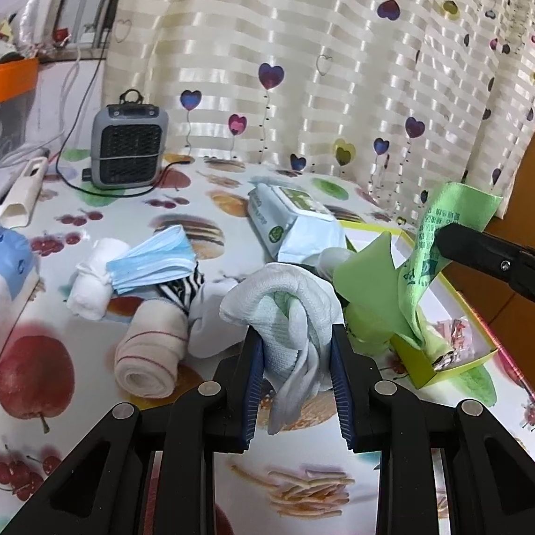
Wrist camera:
How broad is the wipes pack @ (295, 226)?

9.4 centimeters

Give an estimate of the distance between the small grey heater @ (129, 131) and the blue face mask @ (166, 258).

24.2 centimeters

